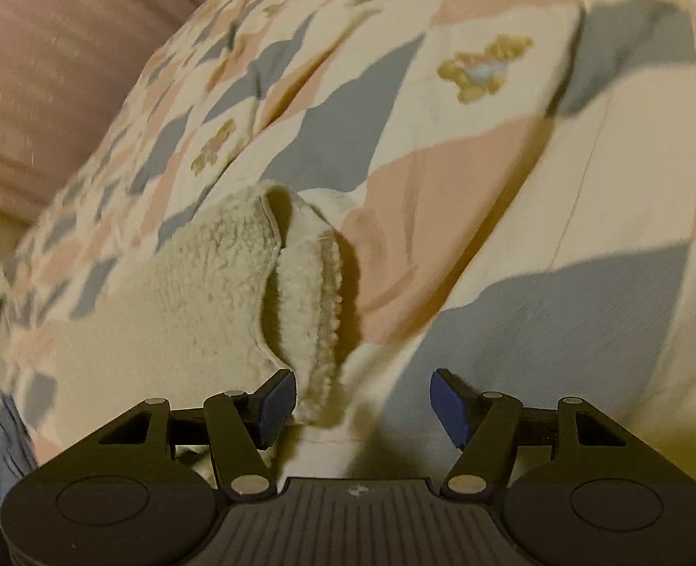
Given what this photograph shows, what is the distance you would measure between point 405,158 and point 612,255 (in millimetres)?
121

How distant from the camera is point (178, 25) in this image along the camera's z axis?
4.176 feet

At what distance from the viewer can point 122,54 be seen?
1234mm

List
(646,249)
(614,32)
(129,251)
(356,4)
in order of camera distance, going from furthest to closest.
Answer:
(129,251)
(356,4)
(614,32)
(646,249)

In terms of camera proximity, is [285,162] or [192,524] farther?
[285,162]

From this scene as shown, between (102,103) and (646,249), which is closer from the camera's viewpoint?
(646,249)

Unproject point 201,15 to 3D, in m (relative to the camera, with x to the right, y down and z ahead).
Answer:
(-0.429, -0.772, 0.784)

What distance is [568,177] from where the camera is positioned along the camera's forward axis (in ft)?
0.423

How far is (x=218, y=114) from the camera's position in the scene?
1.381ft

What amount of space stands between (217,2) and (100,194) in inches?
23.67

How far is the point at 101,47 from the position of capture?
1148 mm

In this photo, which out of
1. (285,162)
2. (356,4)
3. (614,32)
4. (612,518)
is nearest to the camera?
(612,518)

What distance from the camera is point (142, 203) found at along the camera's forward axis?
1.697 feet

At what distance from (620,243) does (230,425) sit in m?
0.140

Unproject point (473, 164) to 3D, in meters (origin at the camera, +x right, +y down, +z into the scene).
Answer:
(0.060, -0.057, 0.163)

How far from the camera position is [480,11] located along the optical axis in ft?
0.632

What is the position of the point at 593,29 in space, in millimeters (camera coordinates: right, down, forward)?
(139, -149, 137)

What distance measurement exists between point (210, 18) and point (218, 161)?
665 millimetres

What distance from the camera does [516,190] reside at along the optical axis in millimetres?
149

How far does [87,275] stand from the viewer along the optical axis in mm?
576

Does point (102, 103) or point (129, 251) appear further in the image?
point (102, 103)

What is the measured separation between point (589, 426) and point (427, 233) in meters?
0.115
